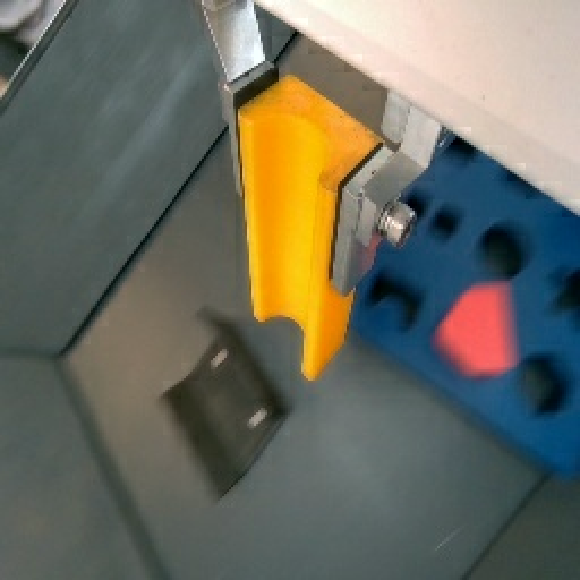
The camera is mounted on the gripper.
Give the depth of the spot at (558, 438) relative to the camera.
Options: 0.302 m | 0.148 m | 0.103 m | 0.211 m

0.302 m

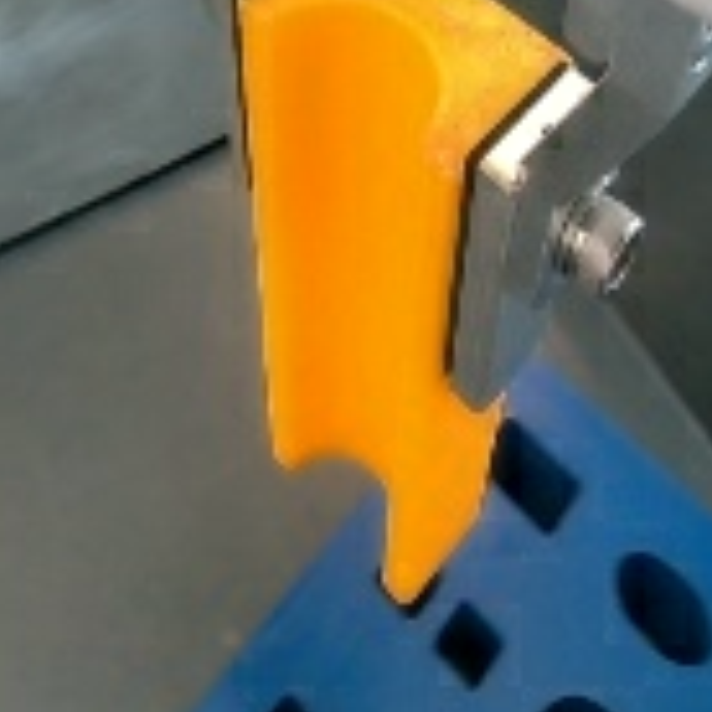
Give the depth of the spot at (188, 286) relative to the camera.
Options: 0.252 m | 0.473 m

0.473 m

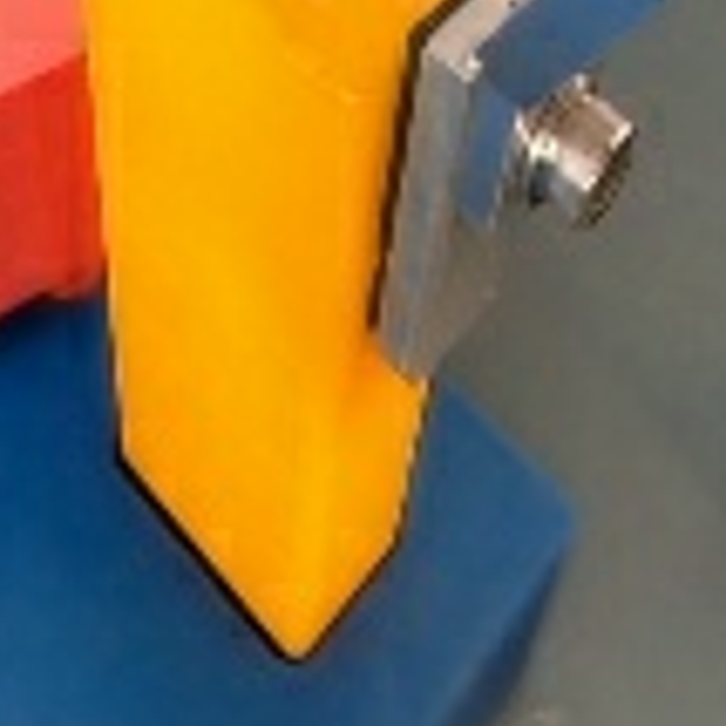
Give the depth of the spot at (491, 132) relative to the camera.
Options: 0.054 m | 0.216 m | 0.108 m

0.108 m

